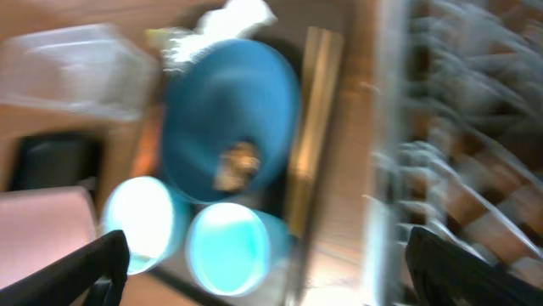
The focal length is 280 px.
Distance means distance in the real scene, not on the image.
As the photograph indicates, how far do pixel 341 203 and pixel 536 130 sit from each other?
17.3 centimetres

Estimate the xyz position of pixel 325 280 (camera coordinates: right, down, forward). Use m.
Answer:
(0.058, 0.133, 0.283)

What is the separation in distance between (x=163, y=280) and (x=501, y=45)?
464 millimetres

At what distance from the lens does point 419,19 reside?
0.28m

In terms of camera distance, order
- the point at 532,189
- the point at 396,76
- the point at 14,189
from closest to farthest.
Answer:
the point at 396,76 < the point at 532,189 < the point at 14,189

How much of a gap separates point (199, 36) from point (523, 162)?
0.40 m

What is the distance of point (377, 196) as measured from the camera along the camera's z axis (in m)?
0.18

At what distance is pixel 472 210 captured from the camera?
0.24 meters

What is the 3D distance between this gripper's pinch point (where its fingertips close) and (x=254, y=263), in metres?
0.22

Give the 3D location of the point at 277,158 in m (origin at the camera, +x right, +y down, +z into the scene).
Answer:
(0.010, 0.008, 0.310)

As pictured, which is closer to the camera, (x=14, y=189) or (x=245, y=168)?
(x=245, y=168)

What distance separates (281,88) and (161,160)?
0.586 feet

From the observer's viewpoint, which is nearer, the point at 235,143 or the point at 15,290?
the point at 15,290

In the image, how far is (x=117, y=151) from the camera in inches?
19.08

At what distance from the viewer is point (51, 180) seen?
1.844 ft

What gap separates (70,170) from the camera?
53.5cm

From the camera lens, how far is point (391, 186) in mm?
190

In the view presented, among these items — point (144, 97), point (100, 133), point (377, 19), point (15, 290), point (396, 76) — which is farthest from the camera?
point (100, 133)

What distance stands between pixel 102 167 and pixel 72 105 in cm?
13.4

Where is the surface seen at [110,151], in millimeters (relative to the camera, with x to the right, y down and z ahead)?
(-285, 0, 493)

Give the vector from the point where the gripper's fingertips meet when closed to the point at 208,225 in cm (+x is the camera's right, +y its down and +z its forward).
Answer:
(-5.8, 3.7, 17.2)

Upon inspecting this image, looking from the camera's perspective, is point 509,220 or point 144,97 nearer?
point 509,220

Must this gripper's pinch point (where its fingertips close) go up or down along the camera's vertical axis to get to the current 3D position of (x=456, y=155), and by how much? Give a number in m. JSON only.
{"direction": "up", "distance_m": 0.031}

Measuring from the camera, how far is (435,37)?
0.27 metres

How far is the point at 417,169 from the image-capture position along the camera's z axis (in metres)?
0.26

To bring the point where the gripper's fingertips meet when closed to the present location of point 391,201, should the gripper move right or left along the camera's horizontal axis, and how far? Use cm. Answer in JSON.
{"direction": "right", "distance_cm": 8.4}

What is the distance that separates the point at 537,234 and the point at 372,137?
0.15 metres
